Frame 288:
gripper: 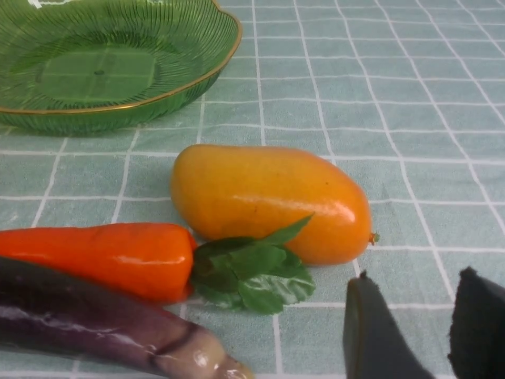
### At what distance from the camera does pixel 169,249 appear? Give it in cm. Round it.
23 centimeters

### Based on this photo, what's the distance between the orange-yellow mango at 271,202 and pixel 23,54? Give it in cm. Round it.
32 centimeters

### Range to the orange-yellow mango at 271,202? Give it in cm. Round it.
25 centimeters

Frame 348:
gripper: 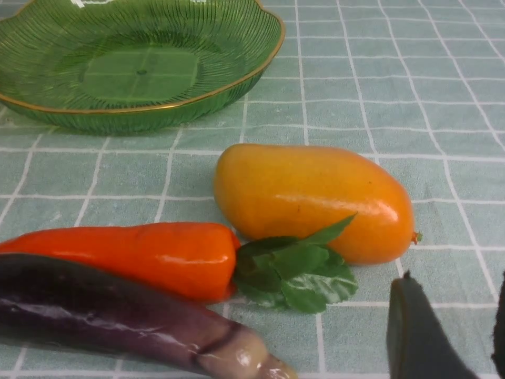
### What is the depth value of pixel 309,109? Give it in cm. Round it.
39 centimeters

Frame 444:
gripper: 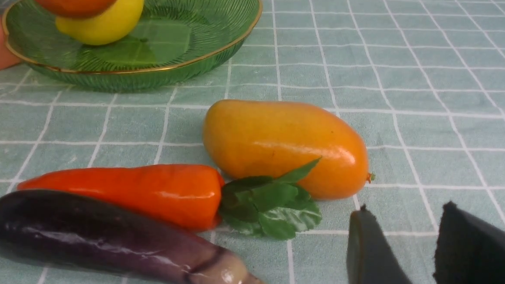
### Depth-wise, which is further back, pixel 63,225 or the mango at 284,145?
the mango at 284,145

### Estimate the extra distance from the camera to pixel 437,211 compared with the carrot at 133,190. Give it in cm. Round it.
4 centimeters

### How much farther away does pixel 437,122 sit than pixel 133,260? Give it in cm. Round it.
14 centimeters

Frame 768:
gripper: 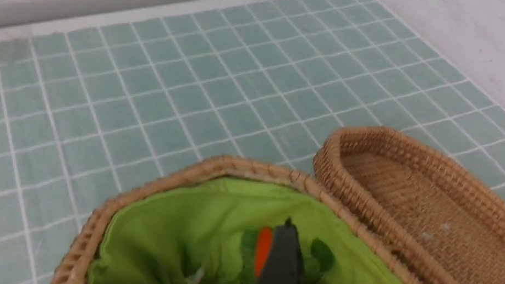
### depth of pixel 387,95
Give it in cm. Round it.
56 centimeters

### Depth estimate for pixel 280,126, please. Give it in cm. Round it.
51 centimeters

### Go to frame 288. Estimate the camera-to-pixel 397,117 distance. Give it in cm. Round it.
40 centimeters

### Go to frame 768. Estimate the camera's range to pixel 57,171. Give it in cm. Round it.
45 centimeters

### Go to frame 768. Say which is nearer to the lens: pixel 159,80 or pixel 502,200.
pixel 502,200

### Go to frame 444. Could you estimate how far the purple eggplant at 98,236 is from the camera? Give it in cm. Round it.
21 centimeters

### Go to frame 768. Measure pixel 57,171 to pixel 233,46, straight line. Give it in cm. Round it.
26 centimeters

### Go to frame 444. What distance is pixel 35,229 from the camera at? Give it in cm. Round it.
21 centimeters

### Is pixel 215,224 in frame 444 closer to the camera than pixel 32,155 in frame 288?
yes

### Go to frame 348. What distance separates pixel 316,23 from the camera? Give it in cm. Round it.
52 centimeters

